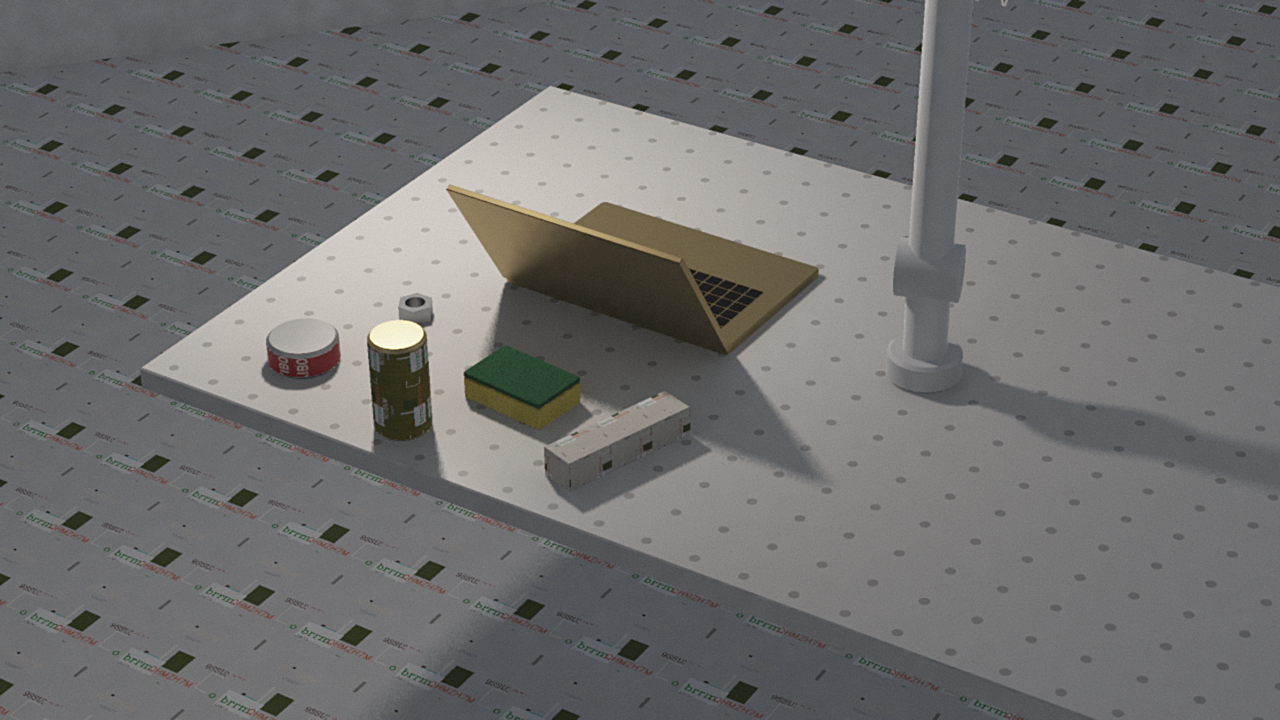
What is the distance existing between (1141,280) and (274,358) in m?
1.053

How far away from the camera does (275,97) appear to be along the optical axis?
5.500 meters

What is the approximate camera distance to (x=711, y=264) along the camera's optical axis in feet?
10.340

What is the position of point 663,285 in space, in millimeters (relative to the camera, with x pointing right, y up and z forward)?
(27, 84, 2907)

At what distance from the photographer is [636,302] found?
9.823ft

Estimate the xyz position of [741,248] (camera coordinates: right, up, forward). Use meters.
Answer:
(0.126, 0.139, 3.184)

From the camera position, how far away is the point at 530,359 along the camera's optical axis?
2930 mm

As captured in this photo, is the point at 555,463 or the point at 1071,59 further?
the point at 1071,59

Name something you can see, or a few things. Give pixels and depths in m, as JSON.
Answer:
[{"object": "can", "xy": [400, 380], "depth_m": 2.809}, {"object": "sponge", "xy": [522, 387], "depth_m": 2.881}]

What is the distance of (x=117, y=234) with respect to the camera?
16.427ft

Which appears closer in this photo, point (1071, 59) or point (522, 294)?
point (522, 294)

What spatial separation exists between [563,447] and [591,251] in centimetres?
26.6

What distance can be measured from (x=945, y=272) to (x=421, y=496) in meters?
1.605

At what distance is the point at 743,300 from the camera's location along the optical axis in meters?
3.077

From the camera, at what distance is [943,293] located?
285.8 centimetres

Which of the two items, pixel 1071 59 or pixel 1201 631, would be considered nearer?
pixel 1201 631

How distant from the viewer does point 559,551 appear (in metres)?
4.119

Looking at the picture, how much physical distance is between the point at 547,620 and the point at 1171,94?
7.175 ft
